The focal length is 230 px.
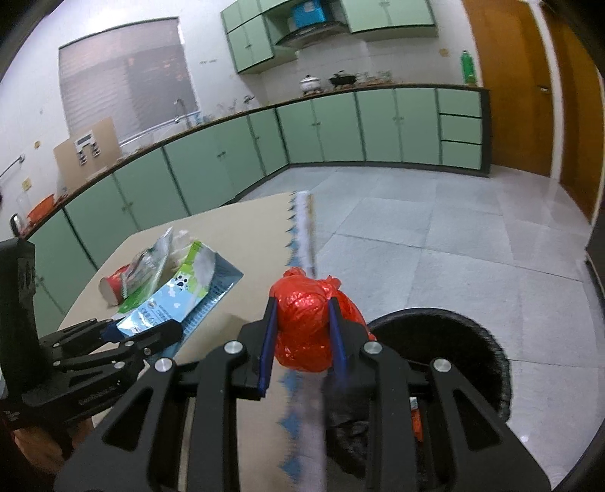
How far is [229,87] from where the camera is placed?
2179mm

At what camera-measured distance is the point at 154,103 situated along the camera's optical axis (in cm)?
155.3

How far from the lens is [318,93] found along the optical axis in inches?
74.73

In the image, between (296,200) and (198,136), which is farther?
(198,136)

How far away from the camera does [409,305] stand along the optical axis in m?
0.762

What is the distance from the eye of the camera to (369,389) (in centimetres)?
6.2

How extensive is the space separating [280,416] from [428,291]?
82.2 cm

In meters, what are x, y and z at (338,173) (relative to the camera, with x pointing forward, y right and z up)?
(2.064, 0.321, 0.691)

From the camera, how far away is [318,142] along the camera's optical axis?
219.7 cm

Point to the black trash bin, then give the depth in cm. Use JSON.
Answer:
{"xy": [469, 344], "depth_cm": 33.7}

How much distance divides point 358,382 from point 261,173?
2369 millimetres

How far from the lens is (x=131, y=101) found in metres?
1.346

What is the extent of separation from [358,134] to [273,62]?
145.3cm

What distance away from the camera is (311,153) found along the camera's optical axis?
2315mm

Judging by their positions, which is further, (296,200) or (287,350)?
(296,200)

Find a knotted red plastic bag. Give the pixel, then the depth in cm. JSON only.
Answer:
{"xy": [308, 326], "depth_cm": 10.7}

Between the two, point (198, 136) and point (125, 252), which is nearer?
point (125, 252)

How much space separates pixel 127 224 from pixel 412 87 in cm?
239.0

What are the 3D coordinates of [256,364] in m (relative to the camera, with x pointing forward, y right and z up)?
(0.072, -0.017, -0.041)
